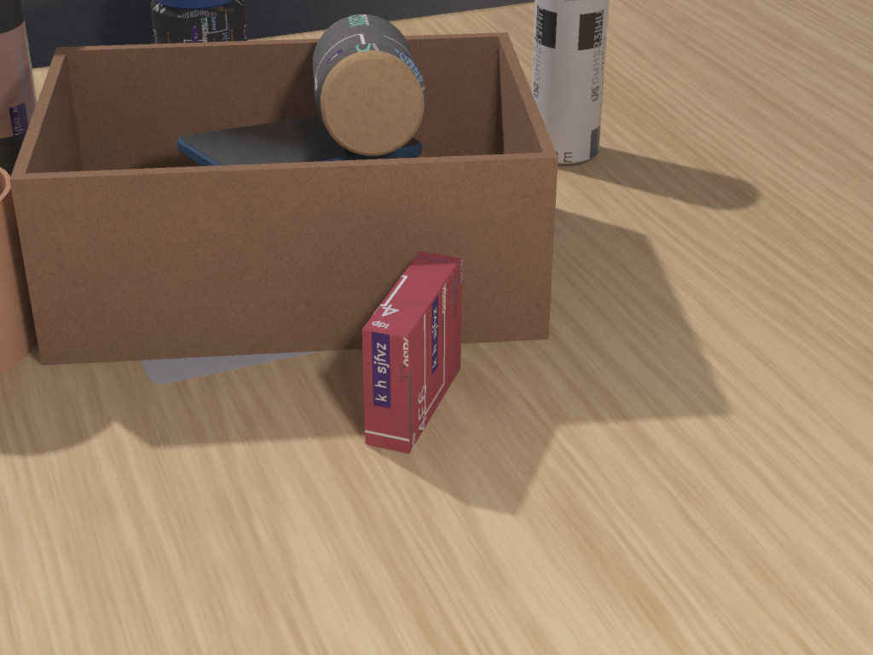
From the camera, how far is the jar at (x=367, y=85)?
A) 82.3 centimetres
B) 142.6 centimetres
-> A)
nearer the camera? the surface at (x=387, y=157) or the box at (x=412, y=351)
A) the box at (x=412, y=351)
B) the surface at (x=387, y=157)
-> A)
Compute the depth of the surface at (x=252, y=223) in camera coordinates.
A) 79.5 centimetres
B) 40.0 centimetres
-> A)
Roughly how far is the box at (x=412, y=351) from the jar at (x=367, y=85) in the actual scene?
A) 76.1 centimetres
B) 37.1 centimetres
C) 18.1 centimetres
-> C)
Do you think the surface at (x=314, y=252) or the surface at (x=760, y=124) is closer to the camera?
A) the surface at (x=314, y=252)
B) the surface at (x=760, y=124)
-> A)
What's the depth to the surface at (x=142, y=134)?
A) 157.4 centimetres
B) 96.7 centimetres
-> B)
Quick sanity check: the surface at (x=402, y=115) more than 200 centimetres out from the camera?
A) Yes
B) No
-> B)
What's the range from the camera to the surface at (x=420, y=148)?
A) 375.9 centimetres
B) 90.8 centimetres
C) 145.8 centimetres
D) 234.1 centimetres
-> B)
